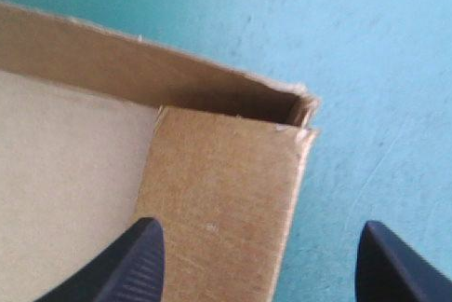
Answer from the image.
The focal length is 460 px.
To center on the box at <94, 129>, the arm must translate left.
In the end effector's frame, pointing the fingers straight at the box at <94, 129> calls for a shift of 9.8 centimetres to the left and 2.3 centimetres down.
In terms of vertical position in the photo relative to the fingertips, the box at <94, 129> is further up.
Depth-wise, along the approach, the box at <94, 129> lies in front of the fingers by 15.4 centimetres.
